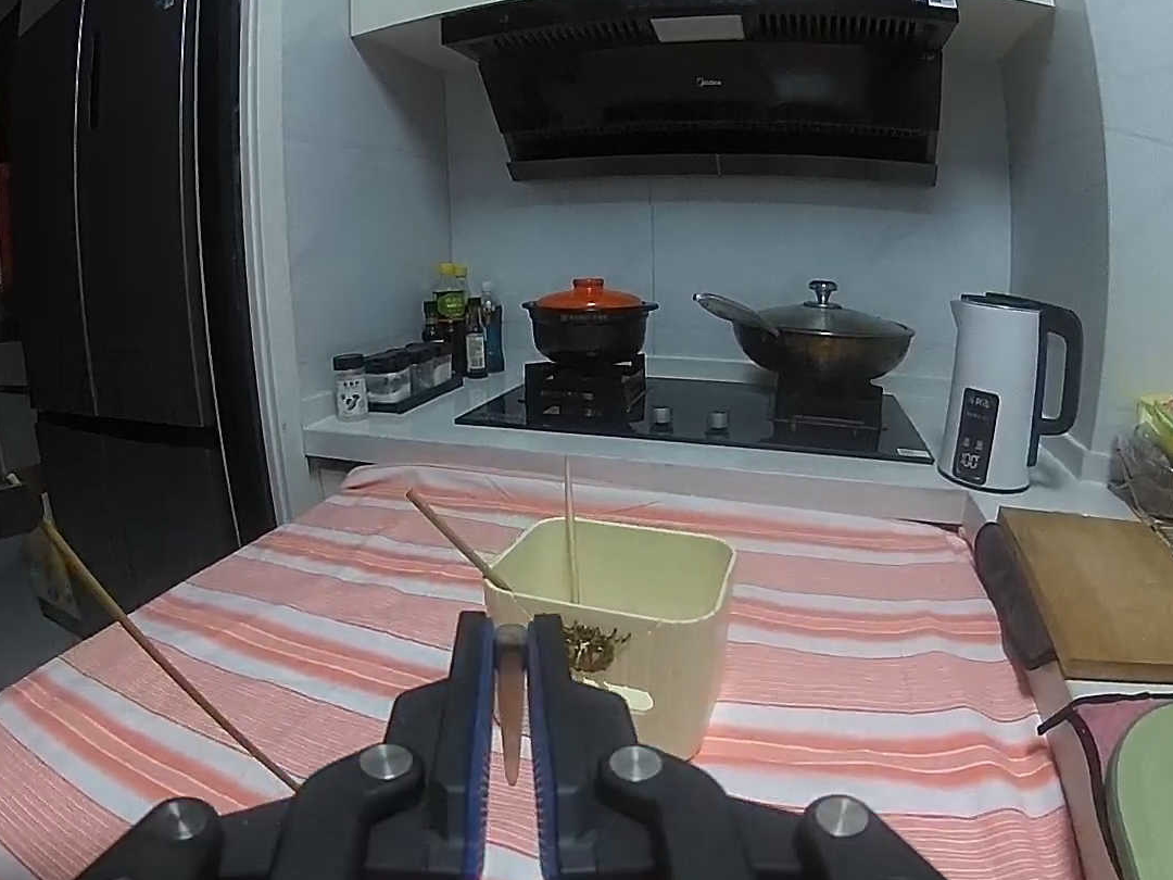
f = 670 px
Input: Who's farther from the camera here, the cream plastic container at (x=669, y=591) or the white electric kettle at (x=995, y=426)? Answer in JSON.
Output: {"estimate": "white electric kettle"}
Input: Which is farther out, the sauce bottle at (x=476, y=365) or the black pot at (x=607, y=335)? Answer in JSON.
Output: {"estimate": "sauce bottle"}
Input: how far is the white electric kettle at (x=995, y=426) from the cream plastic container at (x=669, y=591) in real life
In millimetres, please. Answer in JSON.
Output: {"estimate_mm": 521}
